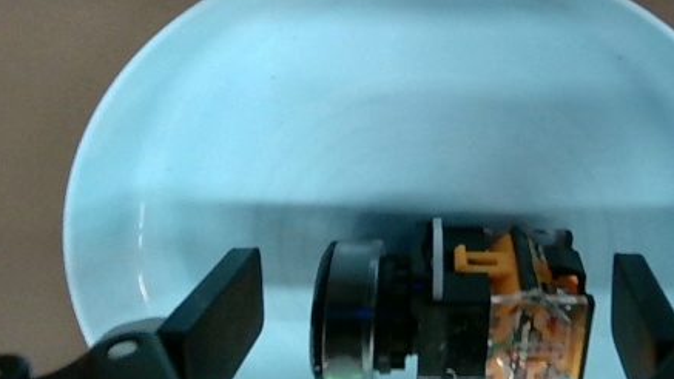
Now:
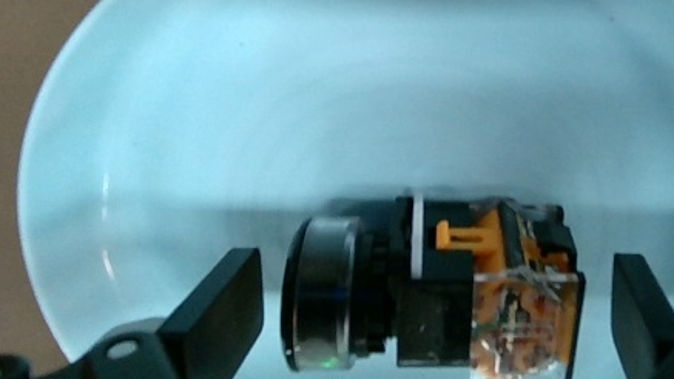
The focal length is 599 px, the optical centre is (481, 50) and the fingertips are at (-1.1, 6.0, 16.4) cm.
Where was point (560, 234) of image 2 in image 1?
[569, 258]
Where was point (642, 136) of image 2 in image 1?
[640, 152]
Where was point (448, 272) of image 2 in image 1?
[467, 294]
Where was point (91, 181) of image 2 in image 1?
[131, 199]
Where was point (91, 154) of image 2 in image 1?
[131, 174]
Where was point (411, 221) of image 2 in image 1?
[431, 242]
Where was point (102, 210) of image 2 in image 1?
[140, 226]
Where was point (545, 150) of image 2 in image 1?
[550, 170]
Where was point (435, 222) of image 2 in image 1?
[453, 246]
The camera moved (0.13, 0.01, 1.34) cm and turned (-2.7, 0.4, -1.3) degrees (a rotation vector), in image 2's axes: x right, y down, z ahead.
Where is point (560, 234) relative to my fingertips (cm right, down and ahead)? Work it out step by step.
In image 1: (569, 258)
Lens distortion: small
Without the rotation = (569, 258) rotated by (2.7, -0.4, 1.3) degrees = (559, 229)
Disparity in y = 229 − 234 = -5 px, too small to triangulate
Estimated depth ≈ 14.4 cm
Right of the camera = (x − centre x) × depth / focal length = (560 − 481) × 14.4 / 599 = 1.9 cm
Down from the camera = (y − centre y) × depth / focal length = (234 − 50) × 14.4 / 599 = 4.4 cm
Offset = (right, down, depth) − fingertips = (1.9, 4.4, 14.4) − (-1.1, 6.0, 16.4) = (3.0, -1.6, -2.0) cm
Between the fingers? maybe
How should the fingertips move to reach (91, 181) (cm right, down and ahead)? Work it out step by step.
In image 1: (131, 199)
Lens distortion: small
Without the rotation = (131, 199) rotated by (2.7, -0.4, 1.3) degrees = (126, 162)
Disparity in x = 126 − 91 = 35 px
Pixels from centre = 126 − 481 = -355 px
Depth = (focal length × move right − pixels from centre × move ahead) / disparity = (599 × 0.13 − (-355) × 1.34) / 35 = (77.87 − (-475.7)) / 35 = 553.57 / 35 = 15.8 cm
Right of the camera = (x − centre x) × depth / focal length = (91 − 481) × 15.8 / 599 = -10.3 cm
Down from the camera = (y − centre y) × depth / focal length = (181 − 50) × 15.8 / 599 = 3.5 cm
Offset = (right, down, depth) − fingertips = (-10.3, 3.5, 15.8) − (-1.1, 6.0, 16.4) = (-9.2, -2.5, -0.6) cm
Between the fingers? no
